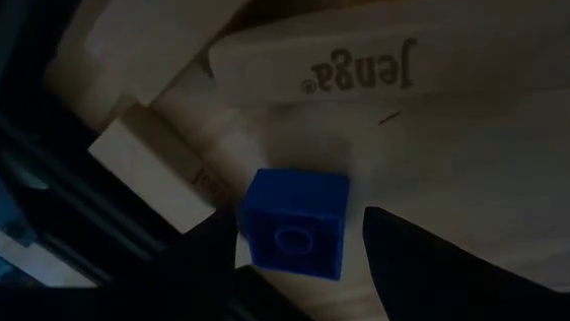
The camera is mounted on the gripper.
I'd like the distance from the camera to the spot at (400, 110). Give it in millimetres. 96 millimetres
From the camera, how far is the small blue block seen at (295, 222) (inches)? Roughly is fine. 4 inches
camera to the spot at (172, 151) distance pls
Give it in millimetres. 116 millimetres
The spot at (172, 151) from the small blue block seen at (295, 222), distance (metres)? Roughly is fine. 0.05 metres
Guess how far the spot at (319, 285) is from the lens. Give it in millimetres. 157 millimetres
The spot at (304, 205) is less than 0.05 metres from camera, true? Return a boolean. False
